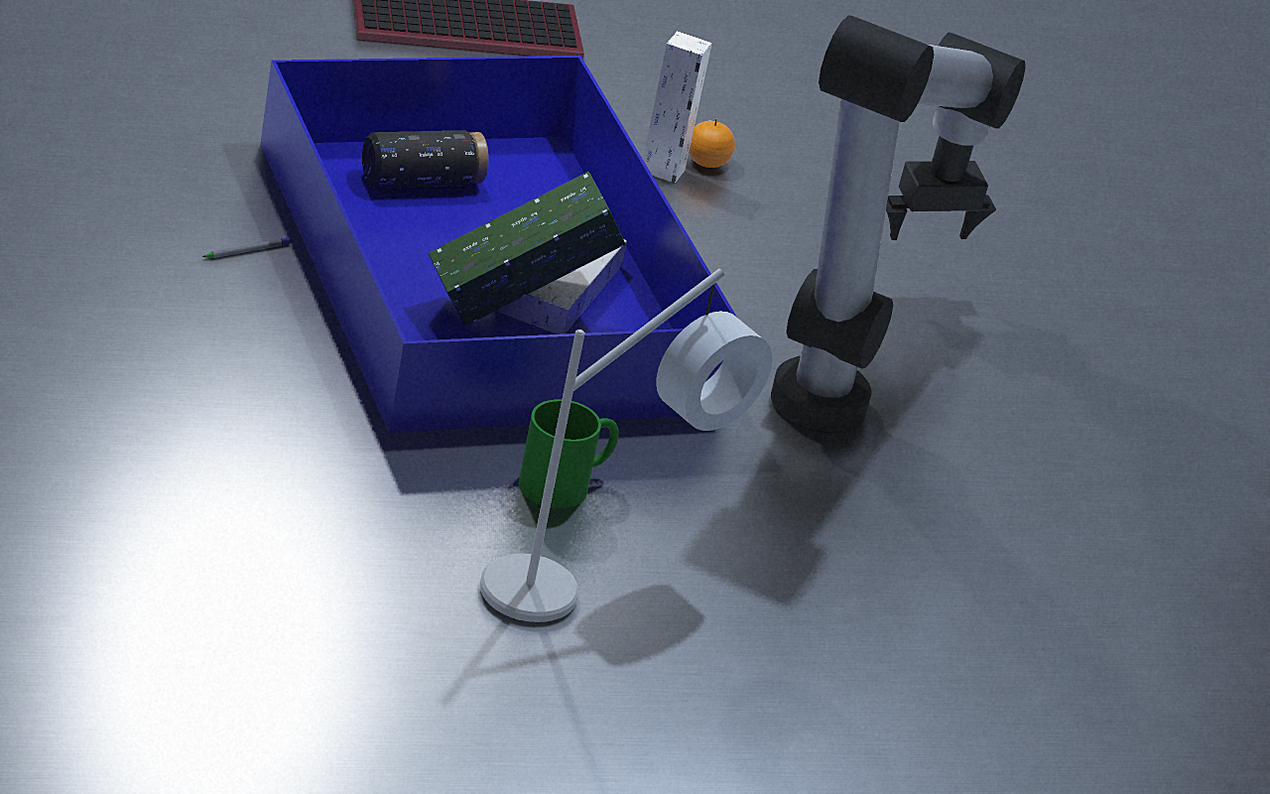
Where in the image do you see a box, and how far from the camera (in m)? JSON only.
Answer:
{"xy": [527, 248], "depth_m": 3.940}

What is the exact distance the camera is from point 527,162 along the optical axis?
4.32m

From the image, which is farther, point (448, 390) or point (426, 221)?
point (426, 221)

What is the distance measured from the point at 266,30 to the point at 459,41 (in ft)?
0.83

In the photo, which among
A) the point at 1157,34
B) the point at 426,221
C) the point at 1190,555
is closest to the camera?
the point at 1190,555

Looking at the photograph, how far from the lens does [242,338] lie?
3901mm

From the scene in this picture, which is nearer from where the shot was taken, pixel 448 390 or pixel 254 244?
pixel 448 390

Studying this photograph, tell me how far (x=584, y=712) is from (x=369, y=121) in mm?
1078

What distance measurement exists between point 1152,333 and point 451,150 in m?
0.89

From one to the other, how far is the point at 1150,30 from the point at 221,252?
1.56 meters

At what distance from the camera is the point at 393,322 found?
376.5 cm

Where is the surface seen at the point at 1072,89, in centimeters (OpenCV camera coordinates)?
(60.0, -42.2, 473.6)

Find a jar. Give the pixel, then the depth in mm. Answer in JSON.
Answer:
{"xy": [425, 159], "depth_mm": 4181}

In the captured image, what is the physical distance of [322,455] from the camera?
3.75 m

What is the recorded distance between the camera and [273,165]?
13.772ft

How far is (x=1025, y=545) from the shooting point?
3838mm

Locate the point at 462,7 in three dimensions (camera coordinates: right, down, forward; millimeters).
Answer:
(-229, -518, 4590)

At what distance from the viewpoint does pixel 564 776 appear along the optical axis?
338.3cm

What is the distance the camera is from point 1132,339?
423.1 centimetres
